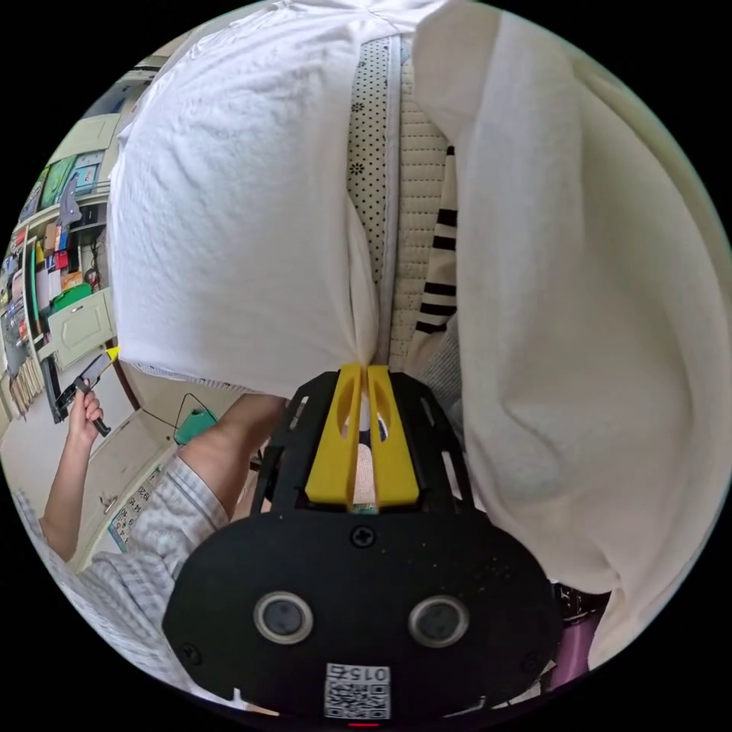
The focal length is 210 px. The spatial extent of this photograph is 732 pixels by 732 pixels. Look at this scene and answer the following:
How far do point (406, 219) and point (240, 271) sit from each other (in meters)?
0.147

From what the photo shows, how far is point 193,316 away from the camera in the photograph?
200 mm

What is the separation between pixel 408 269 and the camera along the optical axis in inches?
5.96

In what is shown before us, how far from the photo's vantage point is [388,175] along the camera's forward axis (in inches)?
4.42

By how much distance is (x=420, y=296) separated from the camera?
15.9 cm

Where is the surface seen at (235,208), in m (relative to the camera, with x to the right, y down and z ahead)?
(-0.107, -0.133, 0.129)

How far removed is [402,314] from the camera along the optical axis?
16.6 centimetres

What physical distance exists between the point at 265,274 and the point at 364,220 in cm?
9.4

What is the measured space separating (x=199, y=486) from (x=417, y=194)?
0.480 m

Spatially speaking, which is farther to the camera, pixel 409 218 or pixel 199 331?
pixel 199 331

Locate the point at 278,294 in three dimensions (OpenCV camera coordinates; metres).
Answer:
(-0.075, -0.065, 0.172)

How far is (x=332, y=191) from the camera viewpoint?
11.6 cm

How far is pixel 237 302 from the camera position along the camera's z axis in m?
0.183

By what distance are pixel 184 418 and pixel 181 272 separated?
1623mm

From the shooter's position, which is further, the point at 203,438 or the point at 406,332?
the point at 203,438

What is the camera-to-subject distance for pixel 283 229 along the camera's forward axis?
137 mm

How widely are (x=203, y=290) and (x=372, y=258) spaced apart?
17.8cm

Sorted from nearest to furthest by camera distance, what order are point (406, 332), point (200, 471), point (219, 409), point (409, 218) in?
point (409, 218)
point (406, 332)
point (200, 471)
point (219, 409)

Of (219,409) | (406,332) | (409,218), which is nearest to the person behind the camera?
(409,218)

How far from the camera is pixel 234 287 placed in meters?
0.174

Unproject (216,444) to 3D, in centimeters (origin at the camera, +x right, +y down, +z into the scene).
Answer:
(-28.7, 14.5, 34.4)

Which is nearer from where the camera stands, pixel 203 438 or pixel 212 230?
pixel 212 230

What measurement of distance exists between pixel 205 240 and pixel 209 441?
363 millimetres
